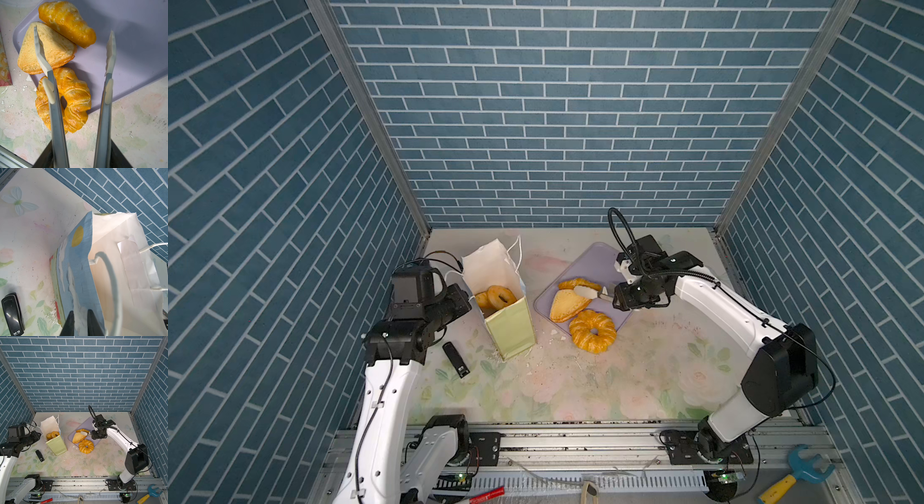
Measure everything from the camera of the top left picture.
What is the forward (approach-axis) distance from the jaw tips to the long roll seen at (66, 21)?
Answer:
The long roll seen at (66, 21): 11.9 cm.
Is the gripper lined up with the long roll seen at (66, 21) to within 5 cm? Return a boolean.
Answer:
false
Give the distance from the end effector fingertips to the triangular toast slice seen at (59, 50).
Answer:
Looks like 14.8 cm.
